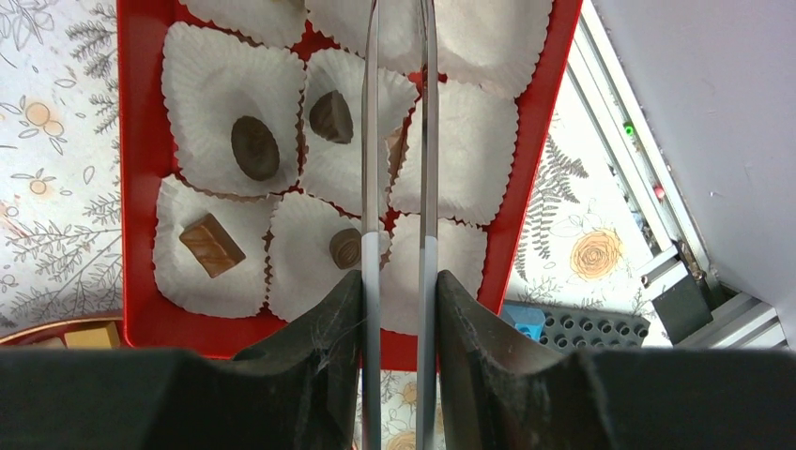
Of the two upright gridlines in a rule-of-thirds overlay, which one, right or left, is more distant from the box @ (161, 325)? right
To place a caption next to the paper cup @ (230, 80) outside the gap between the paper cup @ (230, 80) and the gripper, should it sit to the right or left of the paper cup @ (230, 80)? left
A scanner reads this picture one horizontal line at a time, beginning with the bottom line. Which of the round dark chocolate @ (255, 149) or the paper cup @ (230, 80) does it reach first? the round dark chocolate
